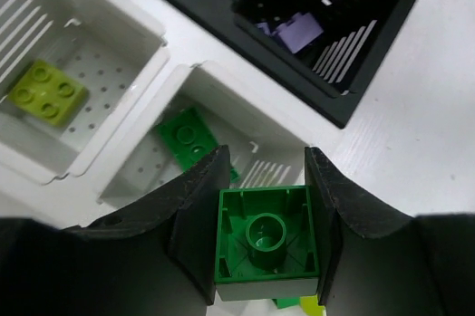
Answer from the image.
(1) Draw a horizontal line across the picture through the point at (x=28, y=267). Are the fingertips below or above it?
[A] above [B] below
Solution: A
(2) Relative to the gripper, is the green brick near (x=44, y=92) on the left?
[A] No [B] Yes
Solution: B
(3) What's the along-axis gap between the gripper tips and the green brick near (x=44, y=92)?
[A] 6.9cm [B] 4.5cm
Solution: A
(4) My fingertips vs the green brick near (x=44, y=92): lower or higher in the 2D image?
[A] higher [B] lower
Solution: B
